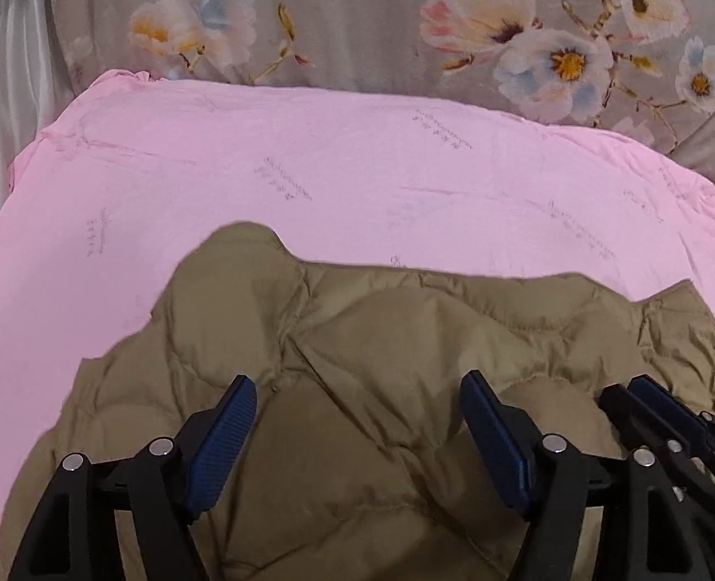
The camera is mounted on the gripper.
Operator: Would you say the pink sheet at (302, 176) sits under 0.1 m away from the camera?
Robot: no
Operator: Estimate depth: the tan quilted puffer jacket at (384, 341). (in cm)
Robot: 14.1 cm
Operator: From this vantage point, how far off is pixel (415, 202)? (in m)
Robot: 0.347 m
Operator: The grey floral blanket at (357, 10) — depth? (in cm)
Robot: 38.7 cm
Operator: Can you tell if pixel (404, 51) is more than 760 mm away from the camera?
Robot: no
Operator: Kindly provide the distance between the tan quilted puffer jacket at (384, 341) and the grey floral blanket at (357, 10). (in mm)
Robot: 510 mm
